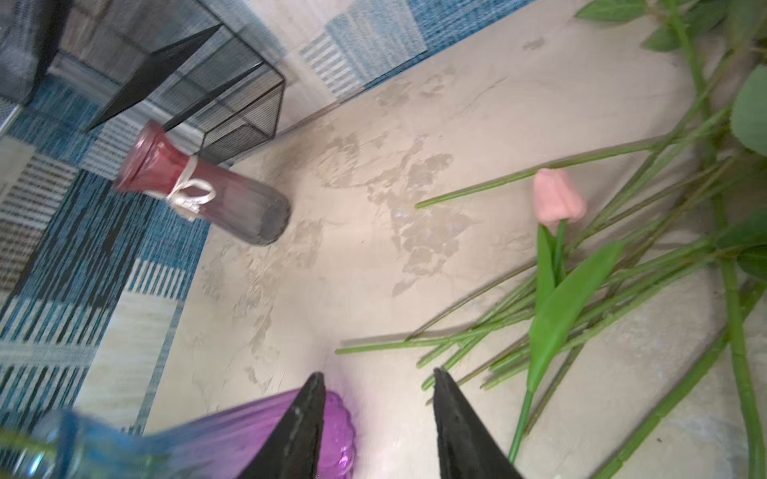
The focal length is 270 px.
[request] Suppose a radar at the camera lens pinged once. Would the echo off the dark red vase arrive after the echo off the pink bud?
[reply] yes
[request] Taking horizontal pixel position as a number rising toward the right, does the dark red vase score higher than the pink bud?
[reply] no
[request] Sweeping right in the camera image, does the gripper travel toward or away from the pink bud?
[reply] toward
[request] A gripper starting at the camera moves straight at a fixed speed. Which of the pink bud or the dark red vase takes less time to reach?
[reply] the pink bud
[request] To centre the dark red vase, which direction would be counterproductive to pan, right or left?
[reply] right
